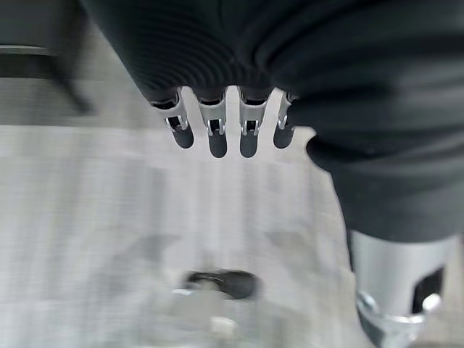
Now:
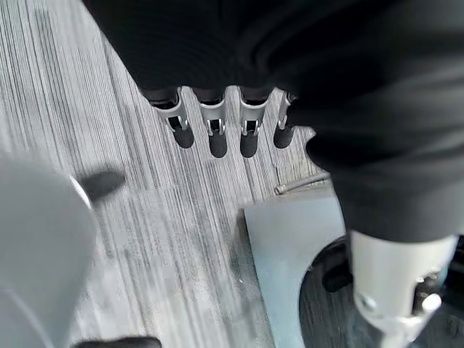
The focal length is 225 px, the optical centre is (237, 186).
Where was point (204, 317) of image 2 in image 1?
out of view
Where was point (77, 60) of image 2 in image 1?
[162, 205]
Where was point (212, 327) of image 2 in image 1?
out of view
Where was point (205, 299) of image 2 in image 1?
out of view
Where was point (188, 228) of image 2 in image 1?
out of view
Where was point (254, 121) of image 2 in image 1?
on the gripper
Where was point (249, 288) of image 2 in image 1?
out of view
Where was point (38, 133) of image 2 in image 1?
[112, 275]
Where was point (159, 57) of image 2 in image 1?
on the gripper
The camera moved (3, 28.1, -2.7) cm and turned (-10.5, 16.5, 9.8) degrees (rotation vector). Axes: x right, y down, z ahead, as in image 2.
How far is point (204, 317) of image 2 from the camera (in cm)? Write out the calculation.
Same point in image 1: out of view, so can't triangulate
Depth ≈ 57.4 cm
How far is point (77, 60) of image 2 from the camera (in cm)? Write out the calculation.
Same point in image 1: (162, 205)
Lens distortion: small
Corrected for the turn = (162, 205) rotated by (10.5, -16.5, -9.8) degrees = (82, 184)
Parallax in y = 184 - 60 = 124 px
Pixels from centre = 184 - 186 = -2 px
Depth = (focal length × move down - pixels from centre × move ahead) / parallax = (225 × 28.1 - (-2) × (-2.7)) / 124 = (6322.5 - 5.4) / 124 = 6317.1 / 124 = 50.9 cm
